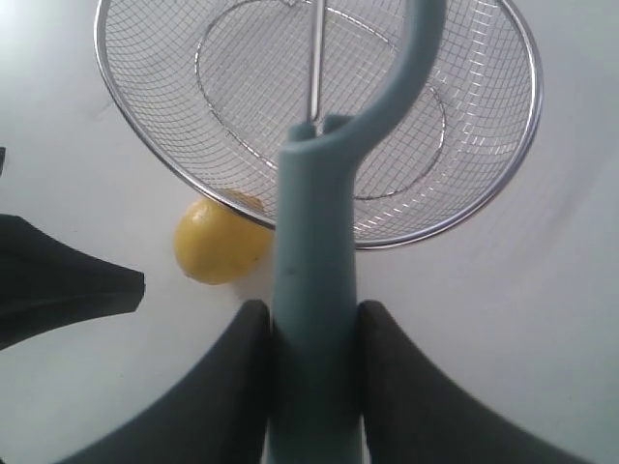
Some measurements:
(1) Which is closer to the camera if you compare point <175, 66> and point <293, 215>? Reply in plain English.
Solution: Checking point <175, 66> against point <293, 215>, the one with less depth is point <293, 215>.
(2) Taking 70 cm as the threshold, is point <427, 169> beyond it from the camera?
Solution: No.
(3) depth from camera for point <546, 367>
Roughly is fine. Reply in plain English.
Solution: The camera sees point <546, 367> at a depth of 28 cm.
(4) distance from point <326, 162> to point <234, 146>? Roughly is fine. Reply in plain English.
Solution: Measured in 3D, the distance from point <326, 162> to point <234, 146> is 27 cm.
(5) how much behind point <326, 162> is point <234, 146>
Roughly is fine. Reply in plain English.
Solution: How much farther point <234, 146> is than point <326, 162> from the camera: 26 cm.
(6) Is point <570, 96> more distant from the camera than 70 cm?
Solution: No.
